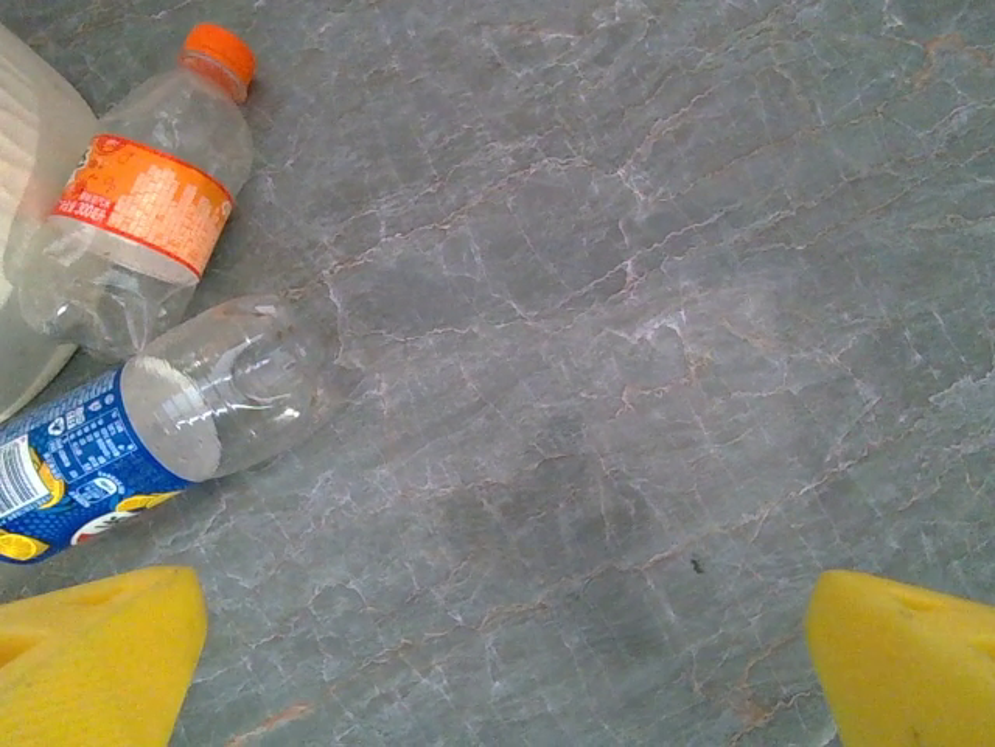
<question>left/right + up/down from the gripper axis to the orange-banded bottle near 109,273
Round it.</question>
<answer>Left 16 cm and up 0 cm</answer>
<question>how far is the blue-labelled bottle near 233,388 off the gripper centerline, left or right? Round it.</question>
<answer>Left 10 cm</answer>
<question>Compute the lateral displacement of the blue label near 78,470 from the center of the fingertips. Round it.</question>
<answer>Left 16 cm</answer>
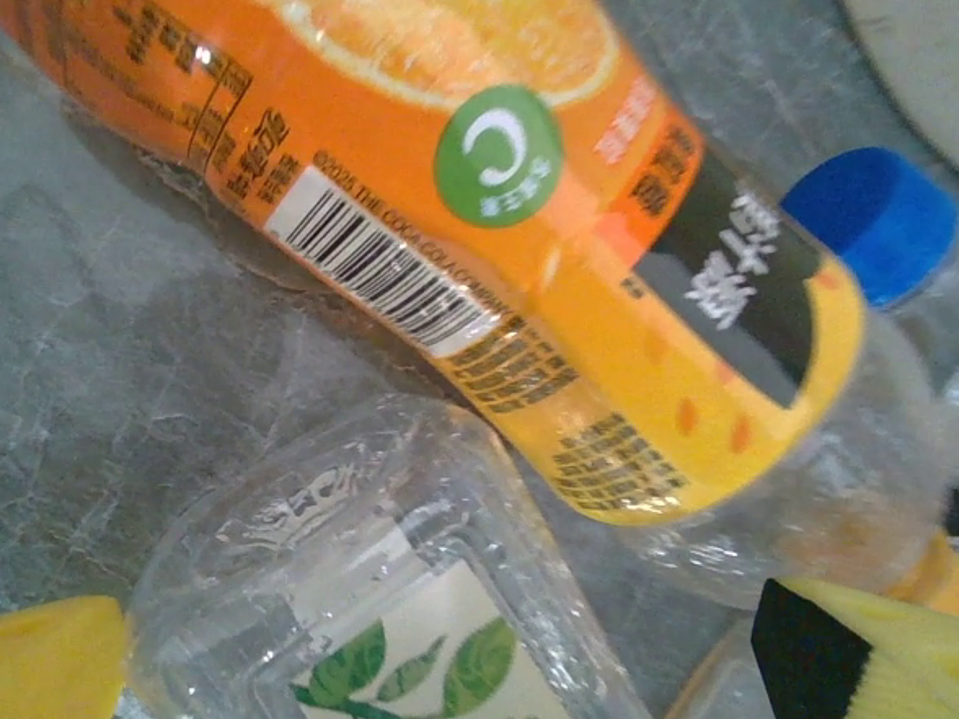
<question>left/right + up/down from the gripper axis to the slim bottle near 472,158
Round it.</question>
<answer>Right 0 cm and up 6 cm</answer>
